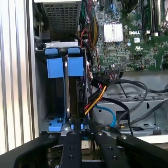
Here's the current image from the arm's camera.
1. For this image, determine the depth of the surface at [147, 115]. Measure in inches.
9.9 inches
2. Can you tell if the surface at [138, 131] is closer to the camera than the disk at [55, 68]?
No
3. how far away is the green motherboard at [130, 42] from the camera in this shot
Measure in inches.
13.5 inches
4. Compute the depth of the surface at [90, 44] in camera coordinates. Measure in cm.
27.5 centimetres
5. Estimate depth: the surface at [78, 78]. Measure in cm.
19.5 centimetres
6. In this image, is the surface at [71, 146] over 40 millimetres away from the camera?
Yes
